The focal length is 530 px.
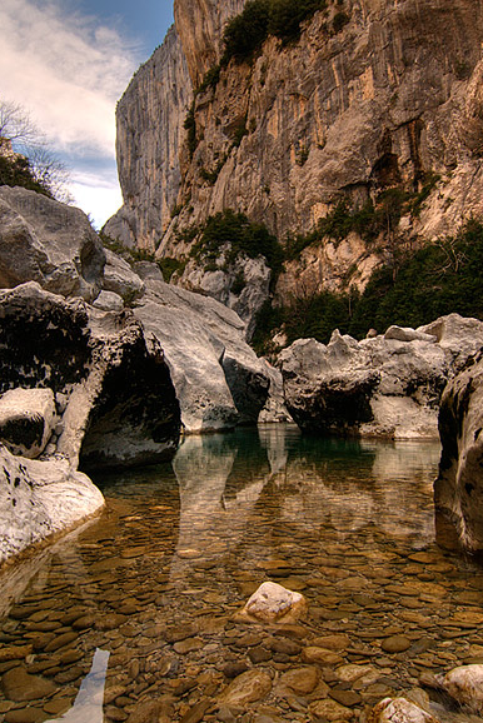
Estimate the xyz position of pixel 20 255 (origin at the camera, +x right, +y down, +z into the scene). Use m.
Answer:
(-3.84, -1.85, 9.02)

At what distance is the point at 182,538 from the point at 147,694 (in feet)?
7.08

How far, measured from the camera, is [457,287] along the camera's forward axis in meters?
22.1

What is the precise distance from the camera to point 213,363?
15.0m

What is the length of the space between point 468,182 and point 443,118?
13.3 ft

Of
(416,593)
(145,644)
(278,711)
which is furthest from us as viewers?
(416,593)

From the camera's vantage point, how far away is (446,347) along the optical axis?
42.6 ft

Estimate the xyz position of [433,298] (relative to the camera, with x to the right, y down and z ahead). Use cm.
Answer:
(845, -284, 2327)

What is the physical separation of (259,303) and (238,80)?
1910 cm

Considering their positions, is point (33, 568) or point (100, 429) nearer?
point (33, 568)

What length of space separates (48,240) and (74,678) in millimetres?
9964

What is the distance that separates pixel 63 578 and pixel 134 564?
18.6 inches

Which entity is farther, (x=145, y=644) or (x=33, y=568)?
(x=33, y=568)

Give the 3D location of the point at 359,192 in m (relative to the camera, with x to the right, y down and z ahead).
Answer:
(6.92, -9.98, 30.41)

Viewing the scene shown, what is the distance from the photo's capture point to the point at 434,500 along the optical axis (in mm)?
5029

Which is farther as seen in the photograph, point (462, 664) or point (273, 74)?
point (273, 74)

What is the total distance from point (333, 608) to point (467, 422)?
1.71 m

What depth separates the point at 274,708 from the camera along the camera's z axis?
6.41ft

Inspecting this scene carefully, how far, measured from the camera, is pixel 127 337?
6.97 metres

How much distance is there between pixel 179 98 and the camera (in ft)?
206

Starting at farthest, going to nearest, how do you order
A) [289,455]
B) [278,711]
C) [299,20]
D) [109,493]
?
[299,20] > [289,455] > [109,493] > [278,711]

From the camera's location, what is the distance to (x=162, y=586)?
10.4 ft

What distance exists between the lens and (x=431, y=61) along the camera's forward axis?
26.4m
